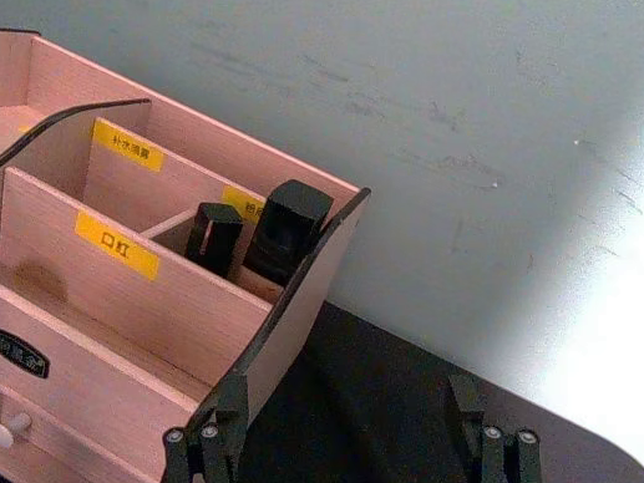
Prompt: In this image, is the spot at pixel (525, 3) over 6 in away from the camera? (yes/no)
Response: yes

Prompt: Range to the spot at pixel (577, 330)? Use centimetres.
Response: 40 cm from the camera.

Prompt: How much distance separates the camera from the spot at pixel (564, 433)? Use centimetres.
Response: The spot at pixel (564, 433) sits about 40 cm away.

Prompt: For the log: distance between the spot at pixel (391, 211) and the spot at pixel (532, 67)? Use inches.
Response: approx 6 in

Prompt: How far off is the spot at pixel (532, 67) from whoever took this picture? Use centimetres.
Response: About 34 cm from the camera.

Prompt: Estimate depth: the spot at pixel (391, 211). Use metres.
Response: It's roughly 0.41 m from the lens.

